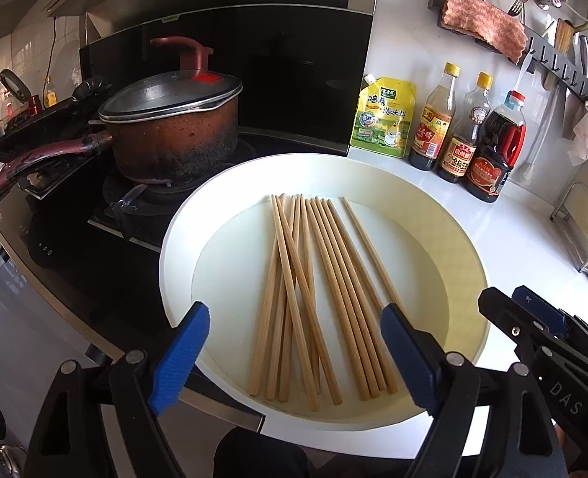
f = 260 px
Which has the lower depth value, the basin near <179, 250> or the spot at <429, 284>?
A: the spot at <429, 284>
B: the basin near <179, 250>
B
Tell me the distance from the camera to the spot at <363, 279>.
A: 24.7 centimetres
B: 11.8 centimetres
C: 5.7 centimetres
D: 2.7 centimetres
A
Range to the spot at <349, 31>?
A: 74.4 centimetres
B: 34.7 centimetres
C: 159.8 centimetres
B
